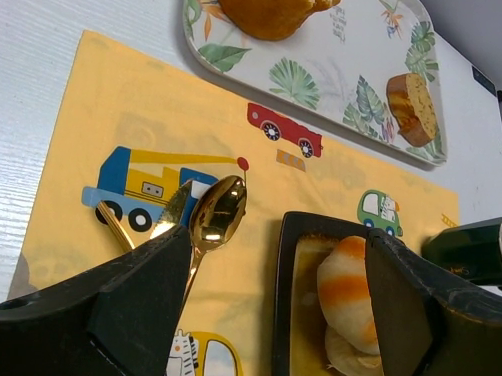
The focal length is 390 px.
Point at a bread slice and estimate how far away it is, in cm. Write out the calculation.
Location: (408, 95)
Edges: (400, 75), (424, 144)
Apparent span = √((424 - 400)² + (144 - 75)²) = 73 px
Physical span ≈ 10.7 cm
Depth = focal length × physical span / apparent span = 390 × 10.7 / 73 = 57.2 cm
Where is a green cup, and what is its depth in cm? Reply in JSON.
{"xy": [485, 252], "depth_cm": 45.9}
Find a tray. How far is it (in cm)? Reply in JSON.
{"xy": [332, 68], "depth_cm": 48.7}
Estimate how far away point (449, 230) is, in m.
0.518
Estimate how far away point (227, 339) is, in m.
0.321
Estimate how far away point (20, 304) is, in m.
0.075
